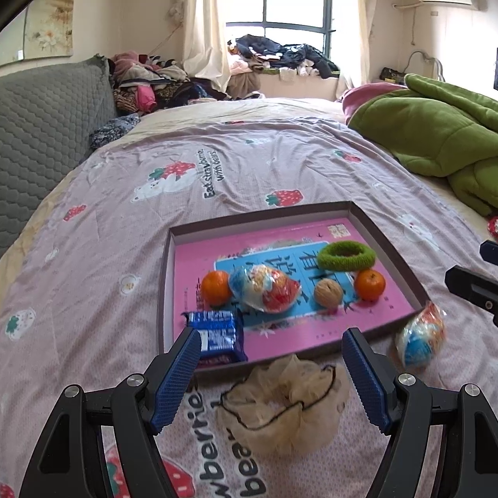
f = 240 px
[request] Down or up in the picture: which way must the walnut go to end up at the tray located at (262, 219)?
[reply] up
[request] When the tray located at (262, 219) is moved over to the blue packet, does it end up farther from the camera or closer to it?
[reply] closer
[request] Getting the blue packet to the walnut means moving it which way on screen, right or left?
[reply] right
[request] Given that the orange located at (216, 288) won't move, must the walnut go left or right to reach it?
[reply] left
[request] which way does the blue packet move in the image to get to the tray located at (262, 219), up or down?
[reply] up
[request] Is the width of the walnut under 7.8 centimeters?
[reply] yes
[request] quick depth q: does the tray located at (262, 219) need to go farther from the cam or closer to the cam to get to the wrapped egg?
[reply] closer
